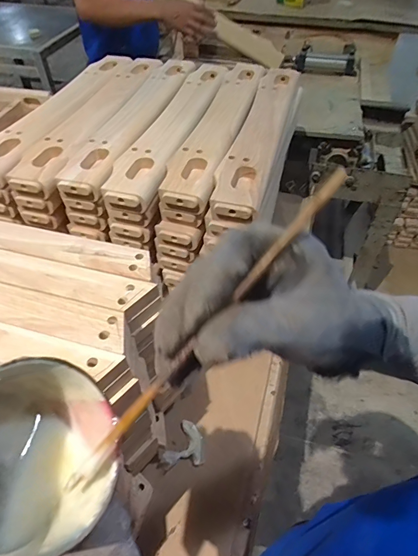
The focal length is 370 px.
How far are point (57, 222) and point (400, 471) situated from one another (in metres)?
1.34

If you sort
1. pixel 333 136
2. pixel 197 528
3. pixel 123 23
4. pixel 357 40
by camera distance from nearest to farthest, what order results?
1. pixel 197 528
2. pixel 333 136
3. pixel 123 23
4. pixel 357 40

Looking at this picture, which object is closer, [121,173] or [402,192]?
[121,173]

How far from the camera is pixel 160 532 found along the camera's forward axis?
0.49 meters

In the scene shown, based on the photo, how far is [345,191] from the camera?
105.9 centimetres

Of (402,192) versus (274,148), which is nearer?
(274,148)

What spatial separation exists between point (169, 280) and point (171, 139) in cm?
22.3

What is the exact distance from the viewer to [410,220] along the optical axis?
1674 millimetres

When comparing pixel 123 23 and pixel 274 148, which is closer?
pixel 274 148

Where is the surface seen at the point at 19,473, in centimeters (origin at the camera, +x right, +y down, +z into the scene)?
(-9.5, 9.9, 18.8)

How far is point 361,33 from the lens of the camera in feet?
4.99

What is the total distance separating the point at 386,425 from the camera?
131.8 cm

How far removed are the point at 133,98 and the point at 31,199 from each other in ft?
0.95

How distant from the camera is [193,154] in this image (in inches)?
22.00

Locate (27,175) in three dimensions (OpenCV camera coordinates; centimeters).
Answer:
(-25.6, -14.5, 52.5)

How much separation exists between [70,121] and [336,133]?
2.120ft

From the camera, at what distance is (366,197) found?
104.2cm

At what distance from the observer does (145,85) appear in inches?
28.74

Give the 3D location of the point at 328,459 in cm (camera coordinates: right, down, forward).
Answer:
(41.2, 62.8, 128.8)

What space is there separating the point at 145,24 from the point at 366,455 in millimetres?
1678

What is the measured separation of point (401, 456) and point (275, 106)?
48.19 inches

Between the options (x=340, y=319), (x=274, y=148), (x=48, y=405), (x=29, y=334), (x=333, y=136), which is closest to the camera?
(x=340, y=319)

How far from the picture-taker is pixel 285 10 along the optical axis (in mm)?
1868
